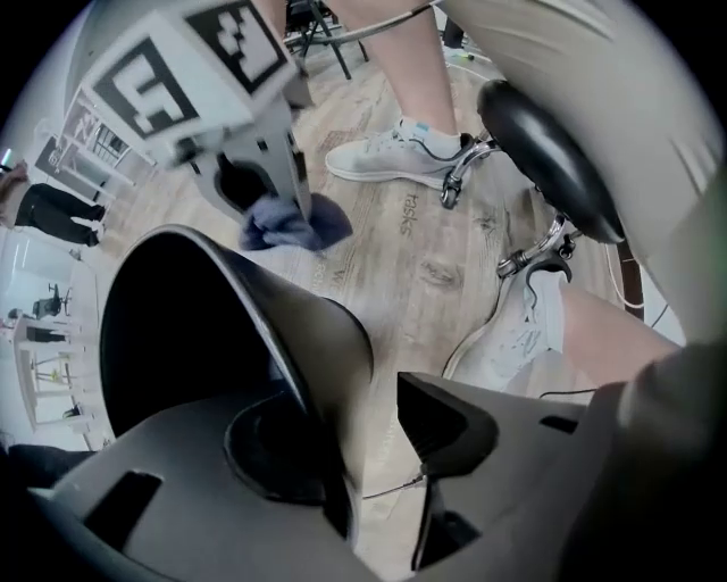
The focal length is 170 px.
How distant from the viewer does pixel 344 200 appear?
1.100ft

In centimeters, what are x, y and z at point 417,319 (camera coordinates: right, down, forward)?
(9.0, 5.2, 28.3)

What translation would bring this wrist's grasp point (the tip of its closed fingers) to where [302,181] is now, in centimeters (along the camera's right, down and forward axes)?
(-6.0, -14.4, 1.5)

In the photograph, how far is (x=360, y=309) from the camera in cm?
29.2

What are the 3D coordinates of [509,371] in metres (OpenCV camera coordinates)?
(0.209, 0.118, 0.191)

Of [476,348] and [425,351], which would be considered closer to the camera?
[476,348]

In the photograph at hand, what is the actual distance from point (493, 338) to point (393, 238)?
0.238m

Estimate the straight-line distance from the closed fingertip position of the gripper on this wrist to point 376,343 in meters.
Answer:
0.174

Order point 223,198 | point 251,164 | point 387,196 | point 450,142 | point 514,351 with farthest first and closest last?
point 387,196 > point 450,142 > point 514,351 > point 223,198 > point 251,164

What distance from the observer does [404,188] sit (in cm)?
33.4

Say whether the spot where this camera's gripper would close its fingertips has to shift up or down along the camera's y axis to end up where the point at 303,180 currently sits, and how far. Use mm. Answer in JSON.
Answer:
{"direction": "up", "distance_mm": 146}

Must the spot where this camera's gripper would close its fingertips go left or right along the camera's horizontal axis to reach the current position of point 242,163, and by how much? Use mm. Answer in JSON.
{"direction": "left", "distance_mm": 99}

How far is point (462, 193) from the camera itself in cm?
32.6

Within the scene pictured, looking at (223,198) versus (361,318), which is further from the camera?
(361,318)

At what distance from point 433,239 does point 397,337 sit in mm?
195

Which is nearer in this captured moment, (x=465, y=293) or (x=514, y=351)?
(x=514, y=351)

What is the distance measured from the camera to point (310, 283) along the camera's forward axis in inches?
12.05

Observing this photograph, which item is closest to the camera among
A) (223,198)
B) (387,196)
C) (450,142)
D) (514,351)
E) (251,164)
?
(251,164)

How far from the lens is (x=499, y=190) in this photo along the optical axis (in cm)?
32.6

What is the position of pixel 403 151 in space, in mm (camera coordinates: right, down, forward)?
(72, -254, 262)

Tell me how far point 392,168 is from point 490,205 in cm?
23.7

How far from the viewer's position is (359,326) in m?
0.287

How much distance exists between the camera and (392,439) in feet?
0.808

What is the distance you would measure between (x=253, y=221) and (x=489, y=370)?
13.31 inches

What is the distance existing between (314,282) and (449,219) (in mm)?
295

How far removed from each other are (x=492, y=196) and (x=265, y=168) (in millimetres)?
458

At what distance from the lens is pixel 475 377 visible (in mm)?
212
